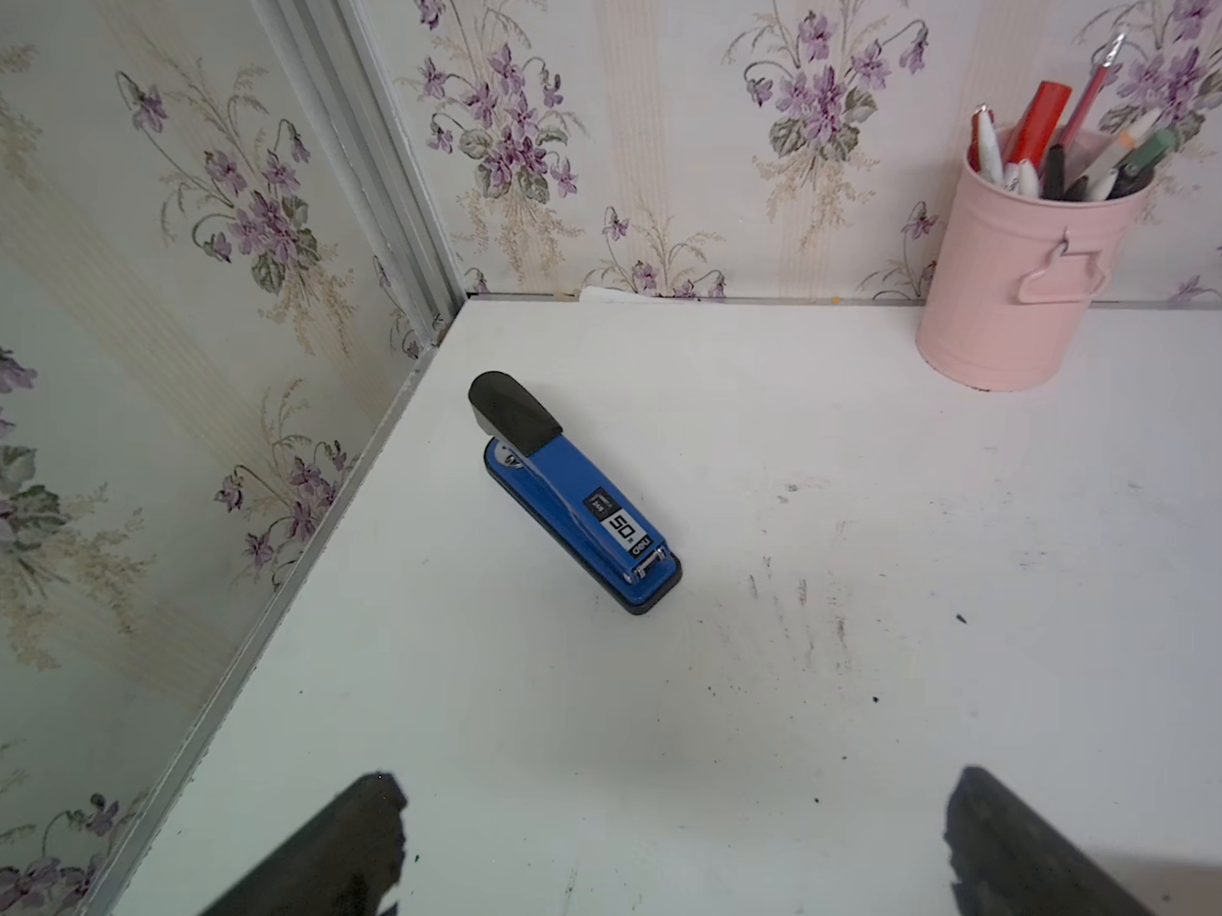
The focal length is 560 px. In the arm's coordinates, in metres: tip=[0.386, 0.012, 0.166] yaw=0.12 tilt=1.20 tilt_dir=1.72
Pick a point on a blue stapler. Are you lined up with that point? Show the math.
Blue stapler: at (577, 496)
Spot straight below the gripper: (704, 914)
Offset right in the picture ≈ -0.057 m
Offset up in the picture ≈ 0.156 m
Picture right, in the arm's axes = (cos(yaw), sin(yaw)) = (cos(0.12), sin(0.12)) = (0.993, 0.120)
Picture up, in the arm's axes = (-sin(yaw), cos(yaw)) = (-0.120, 0.993)
Move = offset right * picture right + offset up * picture up = -0.057 * (0.993, 0.120) + 0.156 * (-0.120, 0.993) = (-0.075, 0.148) m
Goal = tip + move = (0.386, 0.012) + (-0.075, 0.148) = (0.311, 0.160) m
Distance to move = sqrt((-0.075)^2 + 0.148^2) = 0.166 m
Lined up (within 0.02 m)? 0.166 >= 0.02, so no
